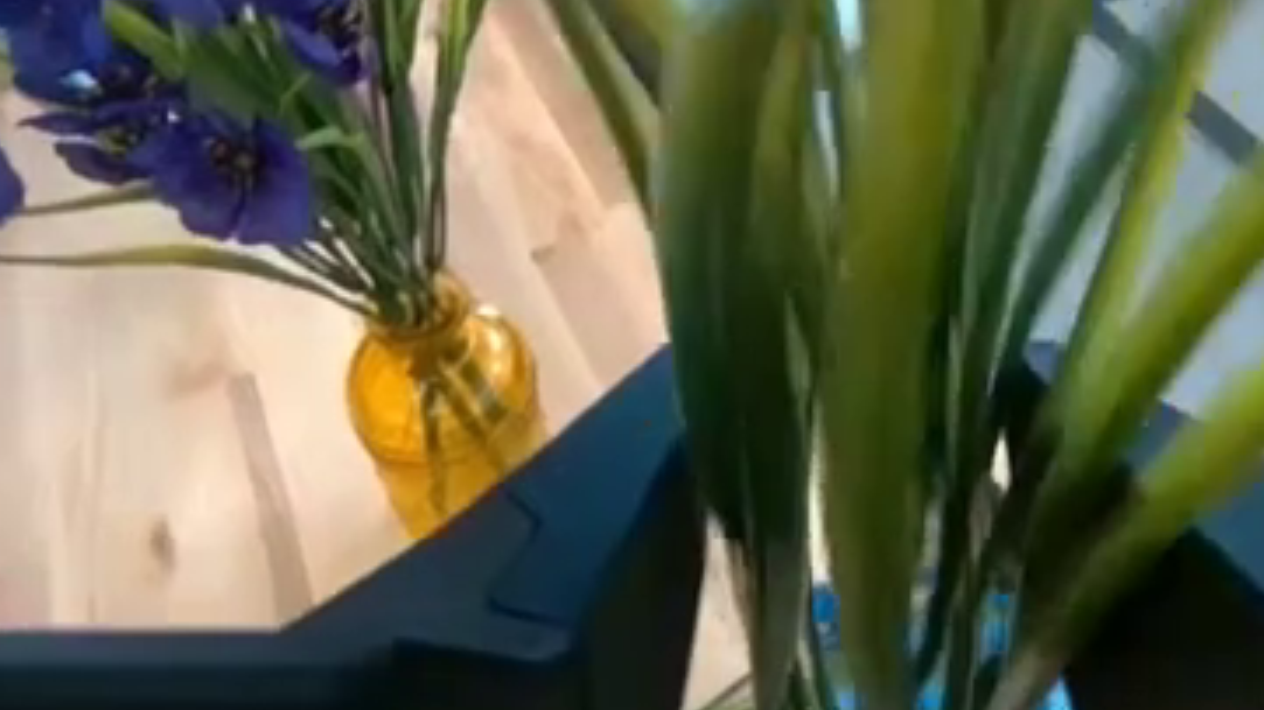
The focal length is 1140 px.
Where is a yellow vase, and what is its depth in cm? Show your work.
Pixel: (446, 410)
Opposite edges: (371, 452), (523, 340)
Span in the image = √((523 − 371)² + (452 − 340)²) = 189 px
Physical span ≈ 6.2 cm
Distance from the camera = focal length × physical span / span in the image = 1140 × 6.2 / 189 = 37.4 cm
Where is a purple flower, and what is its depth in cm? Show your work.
Pixel: (229, 166)
Opposite edges: (155, 180), (309, 180)
Span in the image = 309 − 155 = 154 px
Physical span ≈ 2.5 cm
Distance from the camera = focal length × physical span / span in the image = 1140 × 2.5 / 154 = 18.5 cm
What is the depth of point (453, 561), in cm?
6.4
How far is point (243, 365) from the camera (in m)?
0.50
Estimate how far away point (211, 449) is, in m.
0.47
